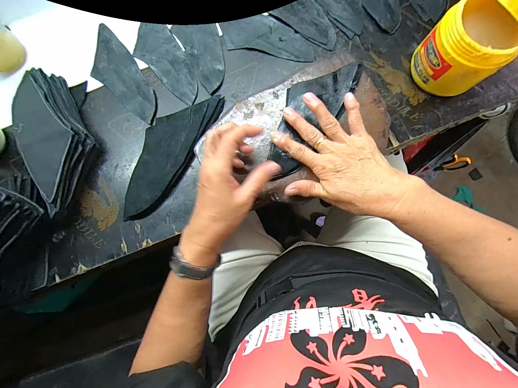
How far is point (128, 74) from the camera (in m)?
0.348
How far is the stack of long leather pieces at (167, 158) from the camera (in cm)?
32.5
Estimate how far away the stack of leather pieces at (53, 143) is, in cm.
31.5
